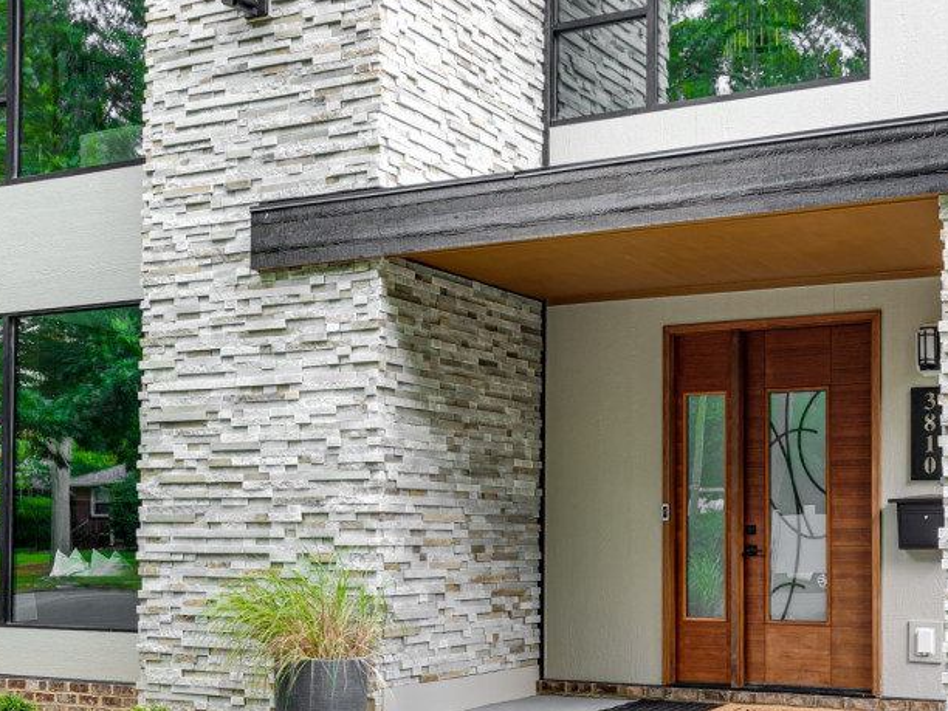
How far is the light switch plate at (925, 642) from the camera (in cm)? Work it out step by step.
Opposite edges: (925, 621), (925, 663)
True size ≈ 22.8 cm
Size in pixels = 663 - 621 = 42 px
Focal length ≈ 1330 px
Distance from the camera = focal length × true size / size in pixels = 1330 × 22.8 / 42 = 722.0 cm
